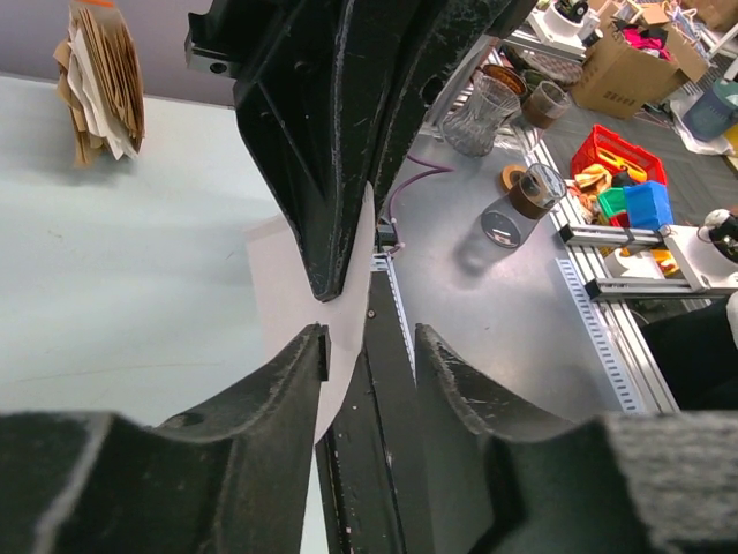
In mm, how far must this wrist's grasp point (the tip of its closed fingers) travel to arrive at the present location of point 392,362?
446

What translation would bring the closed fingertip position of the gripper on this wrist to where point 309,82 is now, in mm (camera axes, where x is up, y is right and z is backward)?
(87, -20, -8)

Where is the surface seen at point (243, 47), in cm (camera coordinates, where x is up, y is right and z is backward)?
(8.6, -4.8, -16.6)

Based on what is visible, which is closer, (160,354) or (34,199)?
(160,354)

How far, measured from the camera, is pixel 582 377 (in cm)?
69.2

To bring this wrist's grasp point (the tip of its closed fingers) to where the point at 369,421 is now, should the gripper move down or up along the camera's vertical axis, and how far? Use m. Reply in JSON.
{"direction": "down", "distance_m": 0.150}

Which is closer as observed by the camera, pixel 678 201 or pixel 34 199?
pixel 34 199

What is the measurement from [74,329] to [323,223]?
0.441 metres

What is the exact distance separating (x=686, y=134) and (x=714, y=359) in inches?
137.45

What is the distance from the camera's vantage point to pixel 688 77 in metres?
3.124

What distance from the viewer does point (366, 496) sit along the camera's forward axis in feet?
1.605

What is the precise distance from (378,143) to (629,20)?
12.523 feet

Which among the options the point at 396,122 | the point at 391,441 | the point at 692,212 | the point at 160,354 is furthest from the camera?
the point at 692,212

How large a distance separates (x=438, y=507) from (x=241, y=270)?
1.725ft

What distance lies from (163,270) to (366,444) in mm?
321

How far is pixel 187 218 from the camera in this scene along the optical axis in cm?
59.5

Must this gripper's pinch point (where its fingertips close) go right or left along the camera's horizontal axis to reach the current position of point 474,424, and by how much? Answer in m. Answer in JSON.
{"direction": "right", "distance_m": 0.018}

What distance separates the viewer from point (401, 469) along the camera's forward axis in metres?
0.518

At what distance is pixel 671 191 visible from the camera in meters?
2.935

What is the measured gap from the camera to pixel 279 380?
0.320 ft

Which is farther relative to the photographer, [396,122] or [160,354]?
[160,354]

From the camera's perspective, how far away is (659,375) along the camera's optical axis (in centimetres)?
75.5

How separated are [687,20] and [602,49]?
2.673 ft

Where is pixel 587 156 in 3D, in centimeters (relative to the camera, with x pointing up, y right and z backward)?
(67.9, 117.6, -245.3)

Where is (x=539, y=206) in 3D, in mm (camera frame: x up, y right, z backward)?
(119, 266, -719)

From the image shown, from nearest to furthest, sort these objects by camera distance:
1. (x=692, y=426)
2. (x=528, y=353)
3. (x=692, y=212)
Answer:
1. (x=692, y=426)
2. (x=528, y=353)
3. (x=692, y=212)

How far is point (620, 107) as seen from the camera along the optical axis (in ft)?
10.476
